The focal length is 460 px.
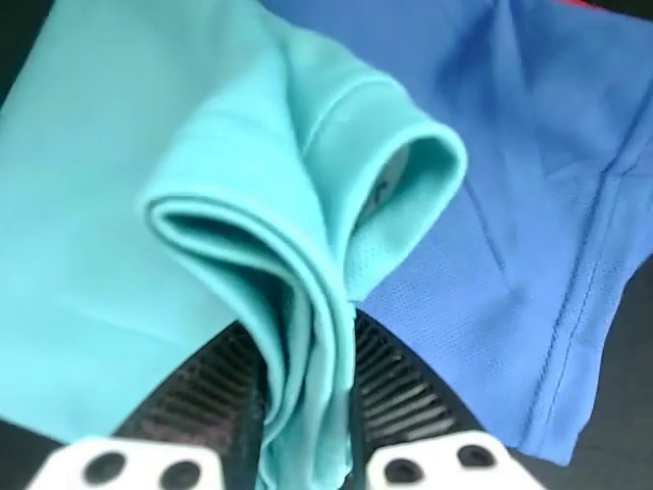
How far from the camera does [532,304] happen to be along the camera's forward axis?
20.8cm

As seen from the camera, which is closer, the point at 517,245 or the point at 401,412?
the point at 401,412

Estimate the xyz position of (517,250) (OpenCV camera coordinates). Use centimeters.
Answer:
(8.6, 0.5, 20.5)

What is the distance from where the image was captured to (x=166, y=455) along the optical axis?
7.6 centimetres

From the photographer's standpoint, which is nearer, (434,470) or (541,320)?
(434,470)

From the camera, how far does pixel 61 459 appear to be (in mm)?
75

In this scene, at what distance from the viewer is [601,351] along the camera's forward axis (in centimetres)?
21.4

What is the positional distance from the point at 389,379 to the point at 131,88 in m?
0.137

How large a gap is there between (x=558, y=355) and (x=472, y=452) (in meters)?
0.155

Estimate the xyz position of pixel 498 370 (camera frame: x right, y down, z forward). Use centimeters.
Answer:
(7.9, 5.9, 20.9)

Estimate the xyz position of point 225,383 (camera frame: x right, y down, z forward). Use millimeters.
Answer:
(-20, 30, 97)

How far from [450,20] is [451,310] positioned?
0.396 feet

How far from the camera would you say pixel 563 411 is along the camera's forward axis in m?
0.214

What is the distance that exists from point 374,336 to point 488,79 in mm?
134

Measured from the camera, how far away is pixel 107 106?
170 mm

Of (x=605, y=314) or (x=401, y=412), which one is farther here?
(x=605, y=314)

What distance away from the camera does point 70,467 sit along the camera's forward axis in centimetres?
7.3

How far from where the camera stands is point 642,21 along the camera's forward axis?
0.195 meters

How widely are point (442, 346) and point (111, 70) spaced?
0.171 metres

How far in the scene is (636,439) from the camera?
22.7 centimetres

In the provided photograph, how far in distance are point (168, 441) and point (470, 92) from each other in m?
0.174
